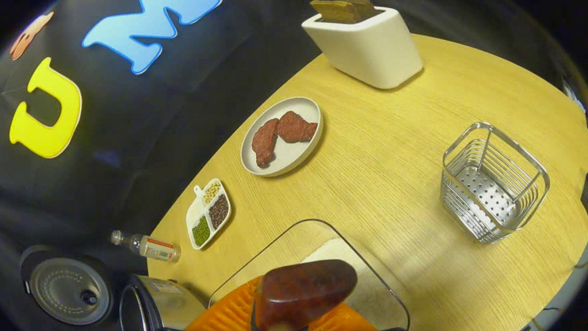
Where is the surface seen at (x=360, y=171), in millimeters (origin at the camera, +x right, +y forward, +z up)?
(100, 320, -9)

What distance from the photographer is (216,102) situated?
0.583 metres

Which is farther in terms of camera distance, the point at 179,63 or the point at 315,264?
the point at 179,63

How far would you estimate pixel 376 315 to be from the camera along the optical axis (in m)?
0.182

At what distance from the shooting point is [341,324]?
0.074m

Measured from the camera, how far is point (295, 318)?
0.212 ft

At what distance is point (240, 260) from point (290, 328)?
0.330 m

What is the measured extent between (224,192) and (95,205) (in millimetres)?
519

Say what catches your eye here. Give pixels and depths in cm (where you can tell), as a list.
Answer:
- square wire chopstick holder [493,182]
- dark wooden spoon [301,294]: 6.3 cm

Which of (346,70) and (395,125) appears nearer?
(395,125)

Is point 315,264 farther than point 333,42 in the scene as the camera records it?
No

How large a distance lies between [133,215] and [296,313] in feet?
2.528

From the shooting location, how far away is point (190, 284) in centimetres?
40.2

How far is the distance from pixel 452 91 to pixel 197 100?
61.1cm

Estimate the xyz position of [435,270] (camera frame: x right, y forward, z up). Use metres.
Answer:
(0.168, 0.183, -0.130)

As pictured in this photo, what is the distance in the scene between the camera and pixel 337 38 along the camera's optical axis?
0.958 feet

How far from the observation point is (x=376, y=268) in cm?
22.8

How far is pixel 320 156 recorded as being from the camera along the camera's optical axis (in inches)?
15.06
